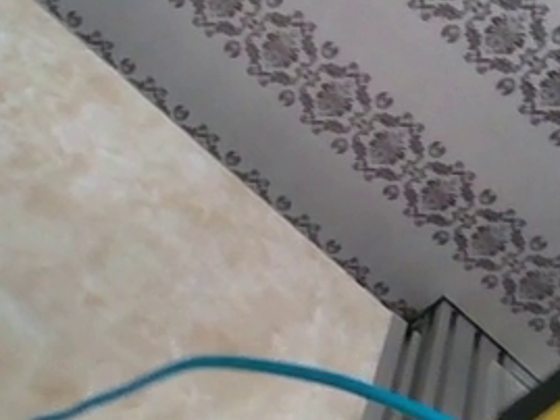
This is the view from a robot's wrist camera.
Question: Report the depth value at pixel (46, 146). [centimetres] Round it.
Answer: 53

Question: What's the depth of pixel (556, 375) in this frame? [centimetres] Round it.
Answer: 14

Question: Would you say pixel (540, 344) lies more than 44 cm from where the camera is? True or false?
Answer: true

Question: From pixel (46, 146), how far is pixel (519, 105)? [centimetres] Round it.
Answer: 35

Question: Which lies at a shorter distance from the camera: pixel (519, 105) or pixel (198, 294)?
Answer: pixel (198, 294)

